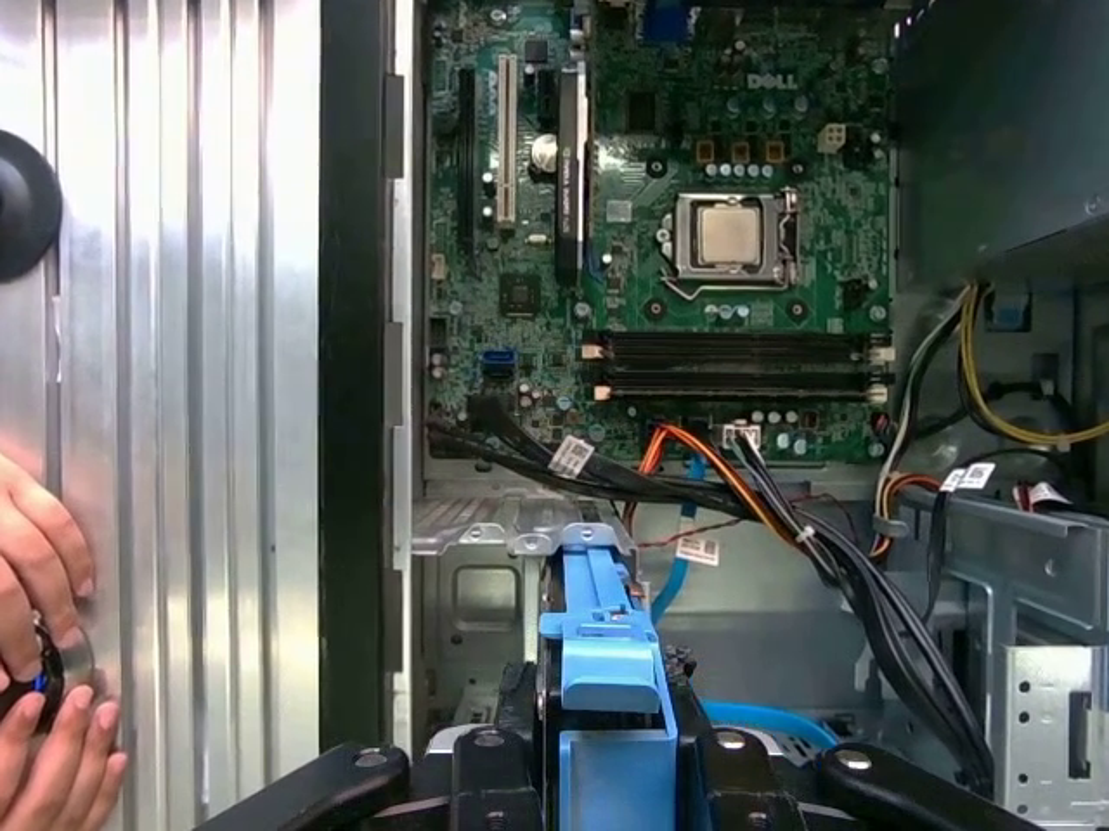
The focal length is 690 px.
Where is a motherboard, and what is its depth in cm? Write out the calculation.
Pixel: (661, 177)
Endpoints: (428, 227), (889, 235)
Size in the image = √((889 − 428)² + (235 − 227)²) = 461 px
Physical size ≈ 24.3 cm
Distance = focal length × physical size / size in the image = 690 × 24.3 / 461 = 36.4 cm
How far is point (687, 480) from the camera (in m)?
0.311
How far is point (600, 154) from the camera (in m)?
0.360
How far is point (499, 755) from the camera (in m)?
0.106
